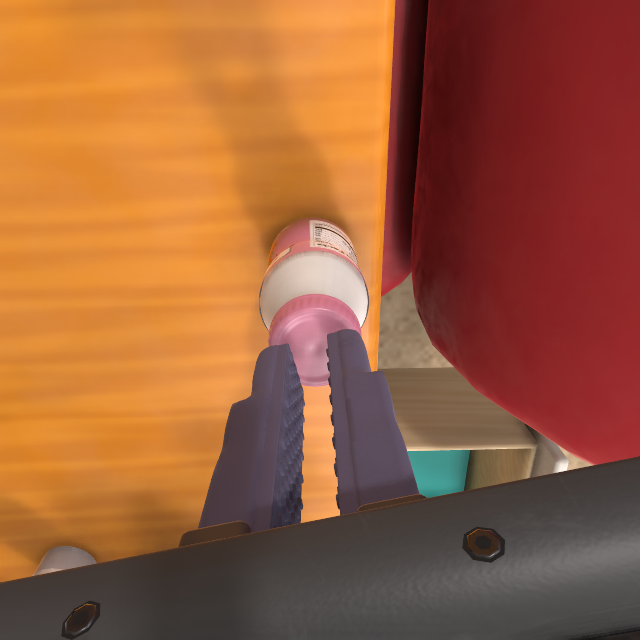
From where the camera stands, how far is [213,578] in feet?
0.194

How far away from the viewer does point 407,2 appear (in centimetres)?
43.0

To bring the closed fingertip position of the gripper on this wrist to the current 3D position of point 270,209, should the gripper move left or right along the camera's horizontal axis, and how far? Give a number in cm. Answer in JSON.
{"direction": "left", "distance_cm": 2.5}

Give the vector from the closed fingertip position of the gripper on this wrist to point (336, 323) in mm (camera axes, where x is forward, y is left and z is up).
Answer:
(6, -7, 13)

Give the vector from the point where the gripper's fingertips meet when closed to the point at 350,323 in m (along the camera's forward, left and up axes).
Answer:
(0.006, -0.012, 0.013)

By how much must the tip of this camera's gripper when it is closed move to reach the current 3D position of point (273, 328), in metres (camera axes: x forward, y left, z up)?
(0.007, 0.014, 0.011)

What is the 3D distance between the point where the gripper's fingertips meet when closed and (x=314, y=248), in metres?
0.059

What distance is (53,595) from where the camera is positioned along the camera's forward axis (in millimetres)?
63

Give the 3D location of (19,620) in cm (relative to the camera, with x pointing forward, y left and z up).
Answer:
(6.1, 3.9, -3.9)

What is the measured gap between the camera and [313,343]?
161mm

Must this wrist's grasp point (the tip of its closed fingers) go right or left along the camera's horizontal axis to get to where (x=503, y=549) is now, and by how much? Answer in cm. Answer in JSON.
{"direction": "right", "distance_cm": 2.3}

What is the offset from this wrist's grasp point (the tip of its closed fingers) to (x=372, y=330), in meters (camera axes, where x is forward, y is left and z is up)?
(0.129, -0.033, 0.008)

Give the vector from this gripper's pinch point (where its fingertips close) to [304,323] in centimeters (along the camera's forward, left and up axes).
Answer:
(0.5, 0.4, 1.3)

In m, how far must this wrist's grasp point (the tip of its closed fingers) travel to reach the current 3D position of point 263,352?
0.018

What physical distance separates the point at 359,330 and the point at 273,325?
0.098ft

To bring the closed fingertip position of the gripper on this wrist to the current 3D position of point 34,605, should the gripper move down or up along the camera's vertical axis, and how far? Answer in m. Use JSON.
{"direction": "down", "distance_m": 0.024}

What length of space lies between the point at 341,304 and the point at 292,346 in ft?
0.074

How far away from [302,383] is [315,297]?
0.103ft

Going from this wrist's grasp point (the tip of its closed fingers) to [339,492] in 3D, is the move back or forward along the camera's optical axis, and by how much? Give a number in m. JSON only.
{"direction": "back", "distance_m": 0.067}

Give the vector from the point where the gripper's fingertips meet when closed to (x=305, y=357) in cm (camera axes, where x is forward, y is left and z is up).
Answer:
(1.1, 0.3, 0.1)
